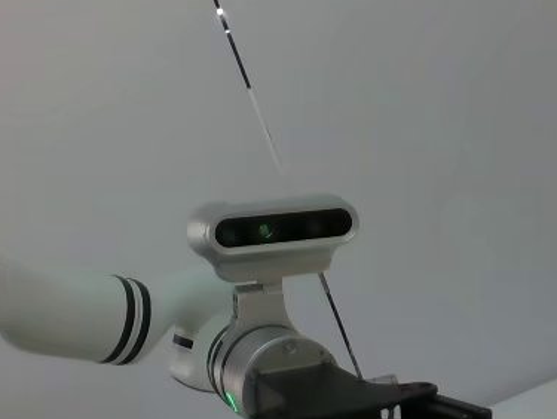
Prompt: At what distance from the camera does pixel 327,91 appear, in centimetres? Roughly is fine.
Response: 89

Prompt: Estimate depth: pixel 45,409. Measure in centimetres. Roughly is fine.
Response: 89

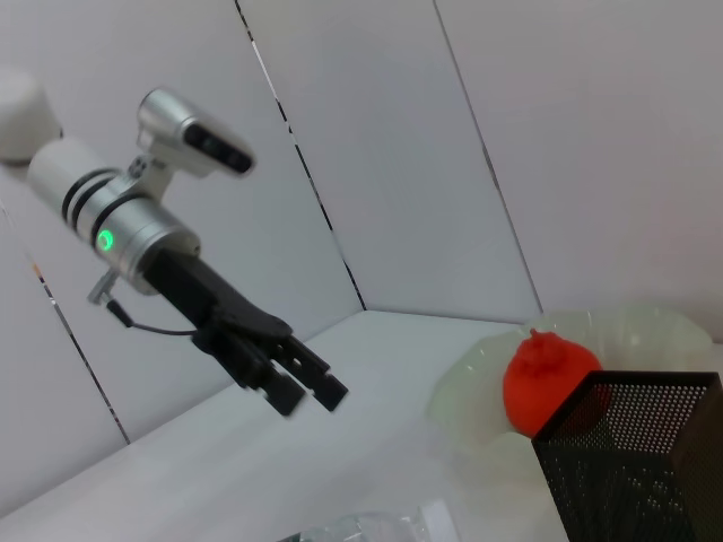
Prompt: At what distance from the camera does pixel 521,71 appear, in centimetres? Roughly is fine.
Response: 63

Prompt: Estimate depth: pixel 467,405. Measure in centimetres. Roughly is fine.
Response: 57

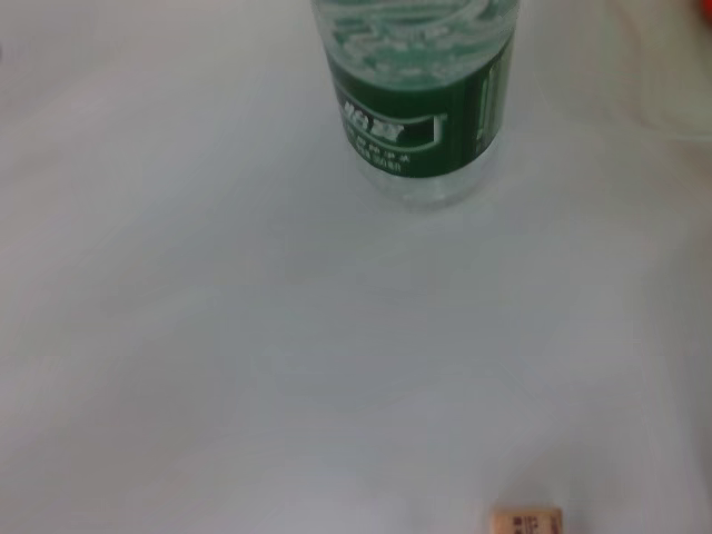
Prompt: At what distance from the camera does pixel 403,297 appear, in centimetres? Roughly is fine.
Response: 25

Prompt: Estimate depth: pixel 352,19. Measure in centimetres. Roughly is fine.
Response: 18

